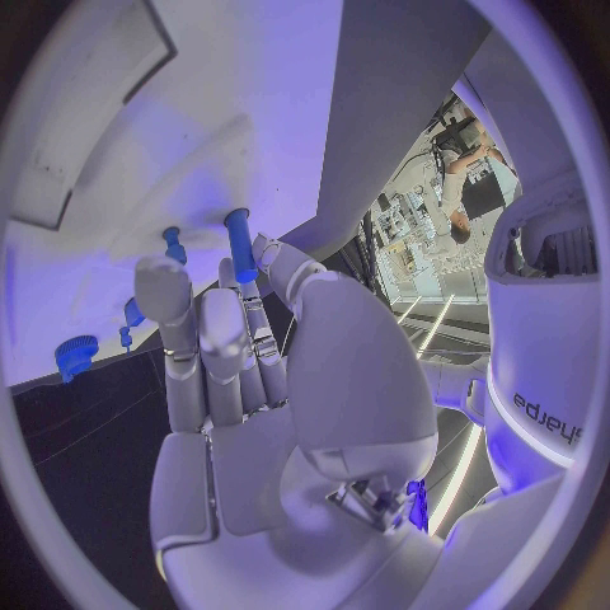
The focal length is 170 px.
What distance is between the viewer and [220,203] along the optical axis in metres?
0.10

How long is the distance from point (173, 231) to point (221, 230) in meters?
0.05

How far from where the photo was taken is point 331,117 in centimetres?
8.8

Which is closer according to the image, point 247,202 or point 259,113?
point 259,113

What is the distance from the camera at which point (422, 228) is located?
253.8cm

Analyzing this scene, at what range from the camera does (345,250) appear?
2.251 ft

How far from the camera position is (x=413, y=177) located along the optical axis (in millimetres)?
1850

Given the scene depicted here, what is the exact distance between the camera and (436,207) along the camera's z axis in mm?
2090

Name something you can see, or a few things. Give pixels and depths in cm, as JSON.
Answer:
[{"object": "blue peg", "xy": [239, 245], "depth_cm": 11.4}]

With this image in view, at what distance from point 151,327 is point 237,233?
222 millimetres

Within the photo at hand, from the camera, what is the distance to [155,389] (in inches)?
24.56

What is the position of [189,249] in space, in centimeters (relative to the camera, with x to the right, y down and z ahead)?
(-9.0, -3.6, 12.2)

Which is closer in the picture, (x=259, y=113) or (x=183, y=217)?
(x=259, y=113)

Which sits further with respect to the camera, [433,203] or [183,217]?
[433,203]

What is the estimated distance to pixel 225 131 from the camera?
0.06 m

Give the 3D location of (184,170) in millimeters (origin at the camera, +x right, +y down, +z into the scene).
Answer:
(-58, -54, 65)

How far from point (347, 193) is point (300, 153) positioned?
0.449ft

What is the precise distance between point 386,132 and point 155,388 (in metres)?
1.04
